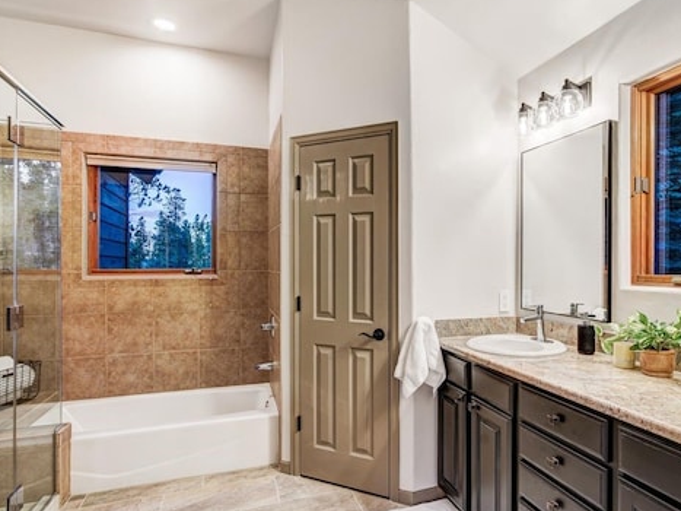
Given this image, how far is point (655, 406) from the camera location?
3.86ft

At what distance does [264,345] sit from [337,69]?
222 centimetres

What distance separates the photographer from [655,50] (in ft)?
5.77

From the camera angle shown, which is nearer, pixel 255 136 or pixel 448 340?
pixel 448 340

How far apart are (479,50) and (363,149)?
949 millimetres

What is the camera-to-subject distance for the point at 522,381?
1.63 meters

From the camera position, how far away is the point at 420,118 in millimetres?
2353

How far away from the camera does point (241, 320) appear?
3.55 metres

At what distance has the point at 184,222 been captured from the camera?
358 centimetres

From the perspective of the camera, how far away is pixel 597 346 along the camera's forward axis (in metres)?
1.99

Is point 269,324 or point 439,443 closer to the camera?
point 439,443

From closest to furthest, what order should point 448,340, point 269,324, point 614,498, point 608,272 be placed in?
point 614,498 < point 608,272 < point 448,340 < point 269,324

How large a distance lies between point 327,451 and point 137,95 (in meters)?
2.92

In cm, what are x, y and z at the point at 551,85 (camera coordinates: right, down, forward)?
(123, -99, 234)

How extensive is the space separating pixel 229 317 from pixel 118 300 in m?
0.79

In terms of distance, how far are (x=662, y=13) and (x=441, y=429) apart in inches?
89.8

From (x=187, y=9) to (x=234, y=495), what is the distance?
307 cm

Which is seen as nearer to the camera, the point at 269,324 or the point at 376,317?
the point at 376,317

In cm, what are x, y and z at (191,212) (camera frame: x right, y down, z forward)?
(-119, -35, 359)

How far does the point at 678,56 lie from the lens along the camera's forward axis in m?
1.65

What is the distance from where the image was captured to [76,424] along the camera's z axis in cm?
305

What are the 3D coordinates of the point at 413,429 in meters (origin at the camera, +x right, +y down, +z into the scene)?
(0.41, 0.98, 2.31)

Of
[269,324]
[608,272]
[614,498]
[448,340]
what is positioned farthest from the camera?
[269,324]
